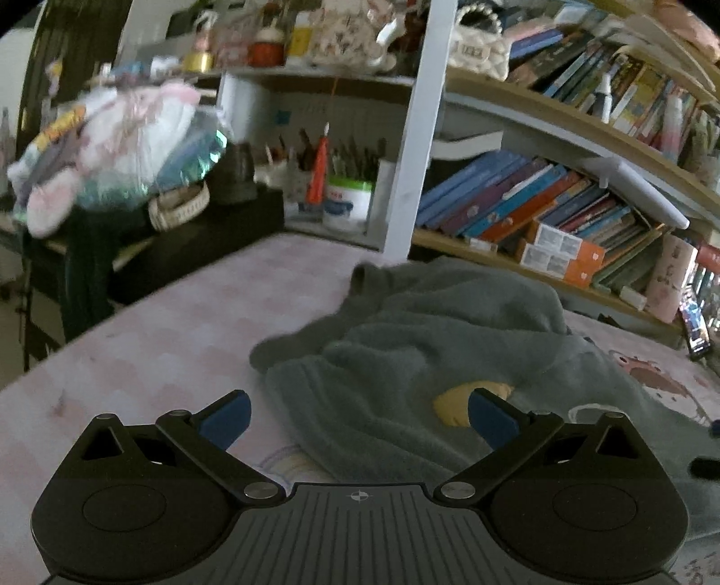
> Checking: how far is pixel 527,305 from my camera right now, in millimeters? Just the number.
277
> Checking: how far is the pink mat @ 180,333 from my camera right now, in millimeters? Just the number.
243
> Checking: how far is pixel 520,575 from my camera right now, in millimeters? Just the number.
34
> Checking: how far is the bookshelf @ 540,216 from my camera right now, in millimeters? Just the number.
523
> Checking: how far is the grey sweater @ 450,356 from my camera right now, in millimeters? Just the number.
237
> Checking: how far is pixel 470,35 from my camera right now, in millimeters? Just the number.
376
